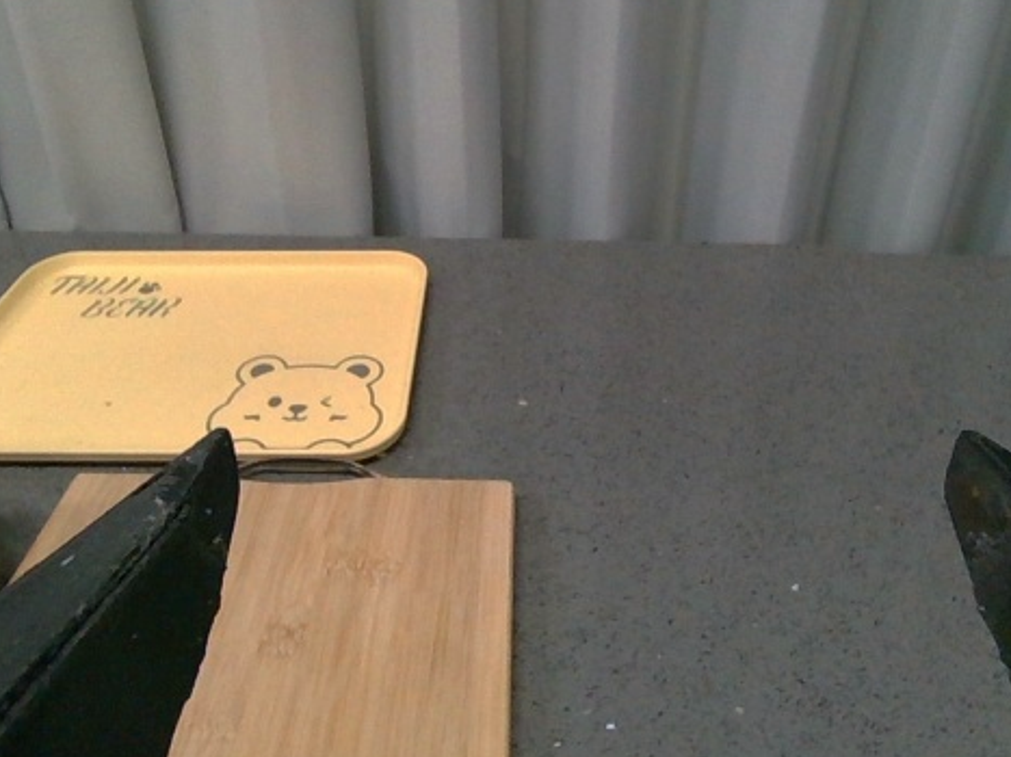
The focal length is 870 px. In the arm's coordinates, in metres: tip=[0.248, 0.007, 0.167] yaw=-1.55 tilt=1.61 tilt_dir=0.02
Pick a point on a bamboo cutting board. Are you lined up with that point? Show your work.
Bamboo cutting board: at (360, 639)
Spot straight below the gripper: below the picture
Offset right in the picture ~ -0.079 m
Offset up in the picture ~ 0.181 m
Picture right, in the arm's axes = (cos(yaw), sin(yaw)) = (cos(-1.55), sin(-1.55)) = (0.021, -1.000)
Picture up, in the arm's axes = (-sin(yaw), cos(yaw)) = (1.000, 0.021)
Move = offset right * picture right + offset up * picture up = -0.079 * (0.021, -1.000) + 0.181 * (1.000, 0.021) = (0.179, 0.083) m
New position = tip + move = (0.248, 0.007) + (0.179, 0.083) = (0.427, 0.090) m
Length of the move = sqrt(0.179**2 + 0.083**2) = 0.197 m
Lined up (within 0.02 m)? 0.197 >= 0.02, so no
